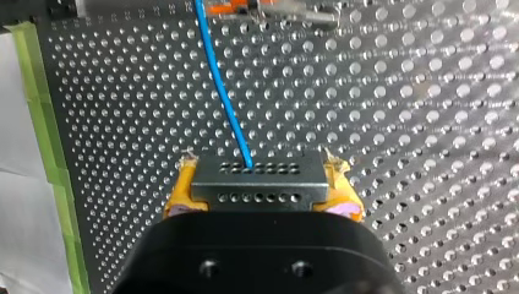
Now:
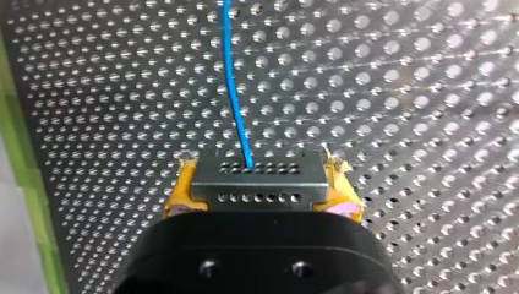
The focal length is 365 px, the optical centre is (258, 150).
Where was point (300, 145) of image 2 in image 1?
[298, 147]
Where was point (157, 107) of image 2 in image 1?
[174, 106]
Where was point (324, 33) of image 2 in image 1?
[322, 51]
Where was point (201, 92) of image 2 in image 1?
[212, 95]
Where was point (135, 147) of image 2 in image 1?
[152, 140]
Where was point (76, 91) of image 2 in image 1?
[102, 87]
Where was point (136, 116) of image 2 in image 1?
[154, 113]
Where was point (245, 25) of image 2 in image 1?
[253, 39]
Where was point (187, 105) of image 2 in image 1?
[200, 106]
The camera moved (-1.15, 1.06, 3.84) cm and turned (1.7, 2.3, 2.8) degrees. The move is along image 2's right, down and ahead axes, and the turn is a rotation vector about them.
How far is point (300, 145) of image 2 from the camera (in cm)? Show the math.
Same point in image 1: (298, 147)
Lens distortion: small
With the camera's turn undone = (298, 147) rotated by (-1.7, -2.3, -2.8) degrees = (283, 156)
Shift in x = 283 - 300 = -17 px
Pixels from centre = 283 - 258 = 25 px
Depth = (focal length × move right - pixels from centre × move ahead) / shift = (365 × (-1.15) - 25 × 3.84) / (-17) = (-419.75 - 96) / (-17) = -515.75 / (-17) = 30.3 cm
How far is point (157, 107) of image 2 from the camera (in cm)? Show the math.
Same point in image 1: (174, 106)
Lens distortion: small
With the camera's turn undone = (174, 106) rotated by (-1.7, -2.3, -2.8) degrees = (157, 121)
Shift in y = 121 - 107 = 14 px
Pixels from centre = 121 - 150 = -29 px
Depth = (focal length × move down - pixels from centre × move ahead) / shift = (365 × 1.06 - (-29) × 3.84) / 14 = (386.9 - (-111.36)) / 14 = 498.26 / 14 = 35.6 cm
